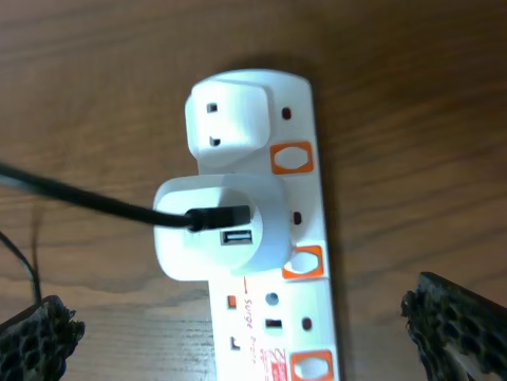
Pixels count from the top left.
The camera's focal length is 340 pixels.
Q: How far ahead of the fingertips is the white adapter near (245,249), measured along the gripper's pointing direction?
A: Approx. 2.1 in.
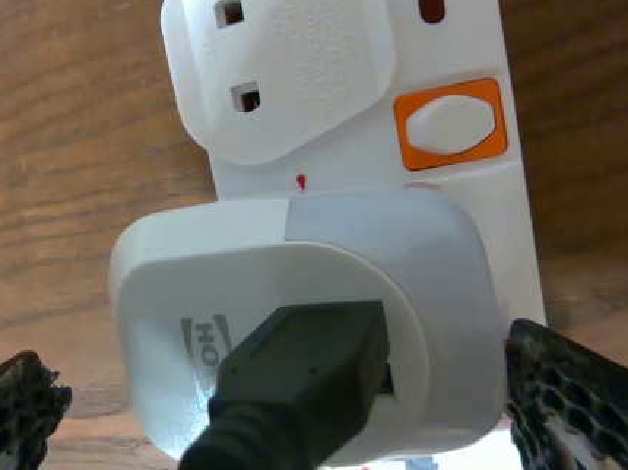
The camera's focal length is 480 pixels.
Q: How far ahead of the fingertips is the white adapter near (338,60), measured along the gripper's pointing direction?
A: Approx. 1.0 in.
